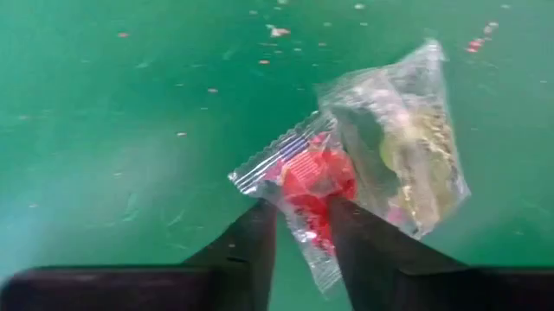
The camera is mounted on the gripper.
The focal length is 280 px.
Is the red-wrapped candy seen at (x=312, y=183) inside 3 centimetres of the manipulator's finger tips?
yes

